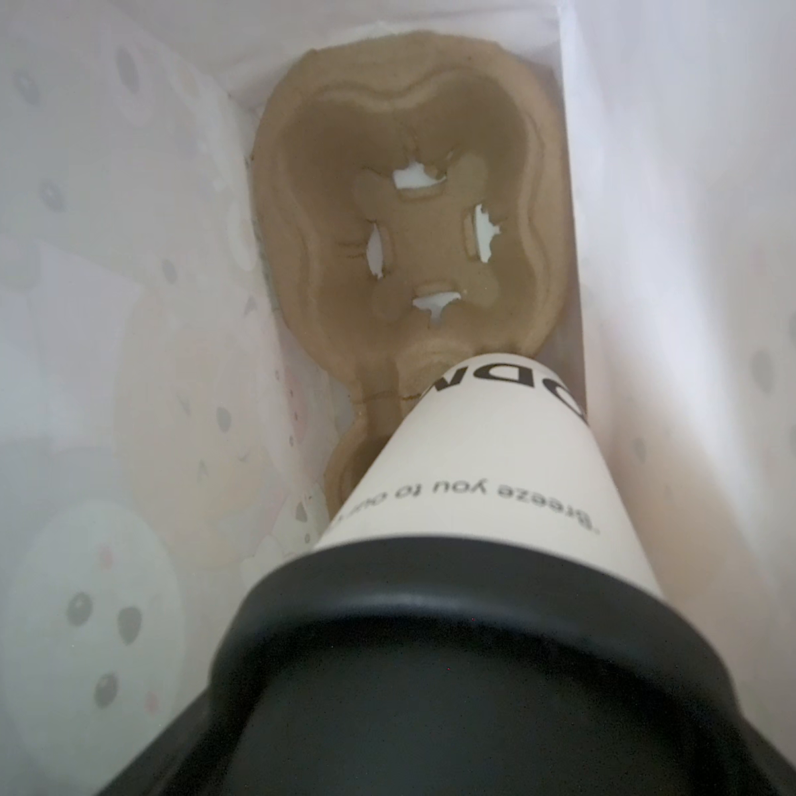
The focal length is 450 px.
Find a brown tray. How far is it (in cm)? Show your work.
Pixel: (318, 172)
Edges: (274, 294), (571, 216)
Span in the image = sqrt((571 - 274)^2 + (294 - 216)^2) = 307 px
Real span: about 12.1 cm
Depth = focal length * real span / span in the image = 450 * 12.1 / 307 = 17.7 cm
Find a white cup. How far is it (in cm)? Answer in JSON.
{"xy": [476, 482], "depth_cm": 7.9}
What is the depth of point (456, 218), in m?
0.185
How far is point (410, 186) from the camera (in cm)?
18.4
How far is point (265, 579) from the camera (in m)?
0.065
